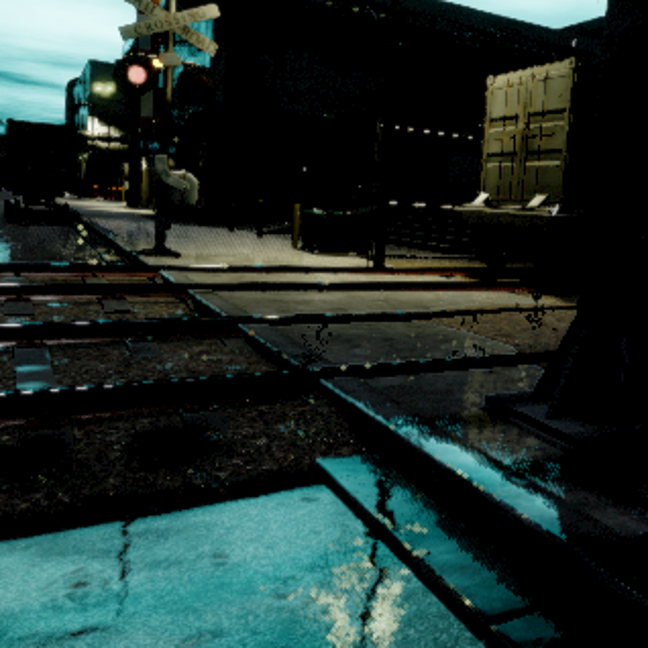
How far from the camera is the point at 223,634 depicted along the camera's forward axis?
2.55 meters

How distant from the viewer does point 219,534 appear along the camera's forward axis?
10.7 feet

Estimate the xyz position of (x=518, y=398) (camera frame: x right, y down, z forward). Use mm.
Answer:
(1333, 490, 4395)

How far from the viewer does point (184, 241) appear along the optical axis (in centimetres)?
1758

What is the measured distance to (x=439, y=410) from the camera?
14.4 ft

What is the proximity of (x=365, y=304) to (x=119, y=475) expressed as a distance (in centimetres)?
539

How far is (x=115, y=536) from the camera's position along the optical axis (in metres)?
3.21

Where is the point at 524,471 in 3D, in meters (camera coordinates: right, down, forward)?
(1.07, 0.76, 3.44)

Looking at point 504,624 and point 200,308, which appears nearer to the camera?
point 504,624

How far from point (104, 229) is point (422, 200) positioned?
15.2 m

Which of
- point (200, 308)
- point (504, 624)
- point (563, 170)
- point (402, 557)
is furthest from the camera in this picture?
point (563, 170)

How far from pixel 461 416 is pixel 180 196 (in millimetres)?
10055

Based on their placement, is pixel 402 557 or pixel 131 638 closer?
pixel 131 638

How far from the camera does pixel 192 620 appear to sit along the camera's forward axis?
263cm

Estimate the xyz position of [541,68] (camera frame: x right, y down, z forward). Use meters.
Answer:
(4.08, -4.81, 11.51)

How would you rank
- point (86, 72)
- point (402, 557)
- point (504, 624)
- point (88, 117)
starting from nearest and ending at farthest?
point (504, 624) → point (402, 557) → point (88, 117) → point (86, 72)

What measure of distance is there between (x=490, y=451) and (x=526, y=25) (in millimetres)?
31430

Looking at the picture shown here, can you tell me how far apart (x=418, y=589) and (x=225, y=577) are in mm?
819

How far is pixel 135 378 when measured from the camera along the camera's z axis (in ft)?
17.4

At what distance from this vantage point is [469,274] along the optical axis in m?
13.4

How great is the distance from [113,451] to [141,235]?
15729mm

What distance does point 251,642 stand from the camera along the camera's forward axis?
2515 millimetres

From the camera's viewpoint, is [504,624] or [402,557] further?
[402,557]
